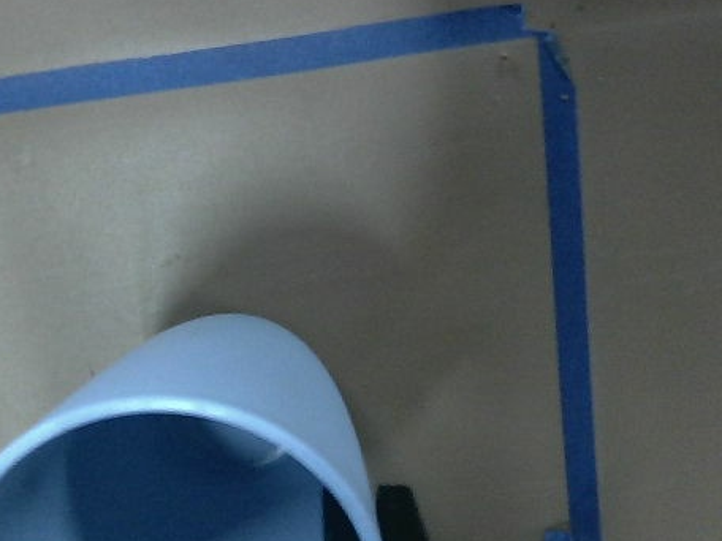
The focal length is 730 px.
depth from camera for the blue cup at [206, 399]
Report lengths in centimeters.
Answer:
15.1
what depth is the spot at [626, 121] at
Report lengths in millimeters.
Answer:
215
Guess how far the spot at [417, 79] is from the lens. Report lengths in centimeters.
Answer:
20.9
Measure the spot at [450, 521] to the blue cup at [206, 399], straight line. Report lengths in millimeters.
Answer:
124
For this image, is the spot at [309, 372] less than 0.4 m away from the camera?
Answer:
Yes
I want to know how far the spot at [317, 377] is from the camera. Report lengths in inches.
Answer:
8.2
